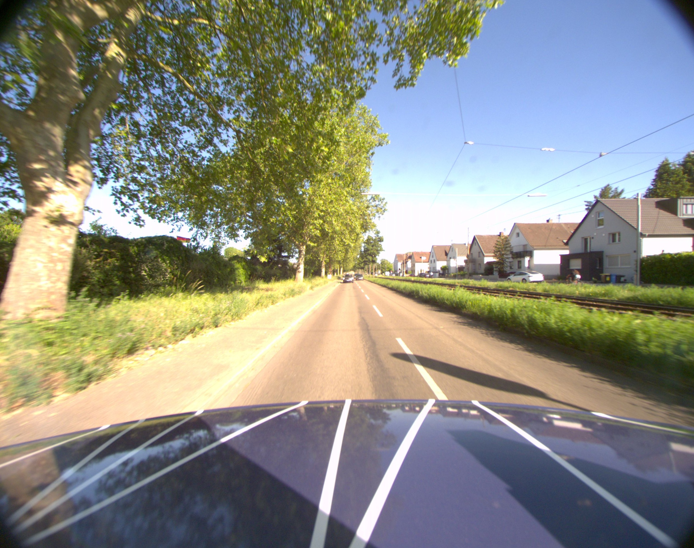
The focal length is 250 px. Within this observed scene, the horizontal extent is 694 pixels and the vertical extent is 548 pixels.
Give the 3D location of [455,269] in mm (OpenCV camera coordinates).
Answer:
(30752, -1134, 69878)

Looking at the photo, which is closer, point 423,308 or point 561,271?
point 423,308

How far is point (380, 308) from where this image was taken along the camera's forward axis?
459 inches

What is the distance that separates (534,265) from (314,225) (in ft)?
132

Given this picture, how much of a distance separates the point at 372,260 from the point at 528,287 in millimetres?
38559

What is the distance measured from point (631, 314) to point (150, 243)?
21.8 meters

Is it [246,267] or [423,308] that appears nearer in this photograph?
[423,308]

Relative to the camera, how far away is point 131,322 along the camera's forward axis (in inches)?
211

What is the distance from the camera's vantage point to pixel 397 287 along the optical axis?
20926 millimetres

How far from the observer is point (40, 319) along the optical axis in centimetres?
362

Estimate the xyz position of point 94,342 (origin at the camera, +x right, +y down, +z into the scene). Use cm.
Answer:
(-388, 105, 381)

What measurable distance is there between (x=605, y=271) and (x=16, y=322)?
4377 centimetres

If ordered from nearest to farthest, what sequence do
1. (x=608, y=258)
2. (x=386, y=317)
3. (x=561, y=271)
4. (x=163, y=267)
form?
(x=386, y=317) < (x=163, y=267) < (x=608, y=258) < (x=561, y=271)

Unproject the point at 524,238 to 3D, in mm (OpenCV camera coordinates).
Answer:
(31115, -6148, 42929)

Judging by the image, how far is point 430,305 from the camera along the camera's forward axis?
11.7 meters

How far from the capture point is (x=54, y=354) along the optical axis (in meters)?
3.41

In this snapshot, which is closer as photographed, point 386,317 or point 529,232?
point 386,317

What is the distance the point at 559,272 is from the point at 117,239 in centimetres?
5400

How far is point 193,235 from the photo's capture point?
70.8ft

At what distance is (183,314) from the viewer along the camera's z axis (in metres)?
6.15

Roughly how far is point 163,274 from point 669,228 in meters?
46.2

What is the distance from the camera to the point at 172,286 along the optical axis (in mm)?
14137

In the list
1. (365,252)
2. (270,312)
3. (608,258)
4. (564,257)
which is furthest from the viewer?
(365,252)
